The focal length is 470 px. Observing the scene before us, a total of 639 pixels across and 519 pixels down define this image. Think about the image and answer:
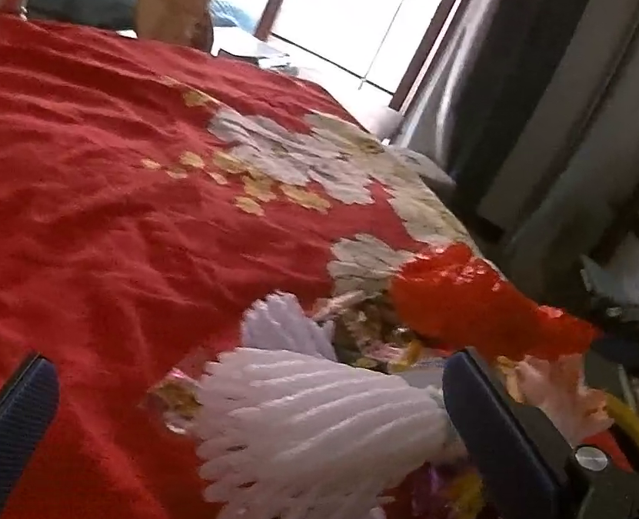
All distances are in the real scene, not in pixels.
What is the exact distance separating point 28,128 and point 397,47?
2.23 m

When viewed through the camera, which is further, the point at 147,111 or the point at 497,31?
the point at 497,31

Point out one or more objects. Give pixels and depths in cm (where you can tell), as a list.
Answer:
- white foam fruit net (307,434)
- red bag (469,304): 22.6 cm
- red floral cloth (0,204): 21.3 cm

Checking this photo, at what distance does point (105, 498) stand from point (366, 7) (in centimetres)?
243.7

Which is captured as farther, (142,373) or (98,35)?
(98,35)

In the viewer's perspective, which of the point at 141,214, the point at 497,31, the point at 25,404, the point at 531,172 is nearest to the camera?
the point at 25,404

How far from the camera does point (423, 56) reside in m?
2.13

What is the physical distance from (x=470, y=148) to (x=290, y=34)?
3.695ft

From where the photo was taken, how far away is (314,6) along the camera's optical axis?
2204 millimetres

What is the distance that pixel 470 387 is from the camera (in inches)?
4.06

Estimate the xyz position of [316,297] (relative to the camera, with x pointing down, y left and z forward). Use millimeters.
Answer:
(24, 2, 292)

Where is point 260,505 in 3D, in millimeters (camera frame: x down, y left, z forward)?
(61, 13, 105)

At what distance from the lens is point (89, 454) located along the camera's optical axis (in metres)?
0.14

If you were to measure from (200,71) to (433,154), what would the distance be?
1628 millimetres

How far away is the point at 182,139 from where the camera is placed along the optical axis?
1.200 feet

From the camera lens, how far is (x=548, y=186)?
1.81 meters

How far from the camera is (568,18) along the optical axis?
64.19 inches

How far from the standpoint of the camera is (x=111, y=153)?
29.6cm
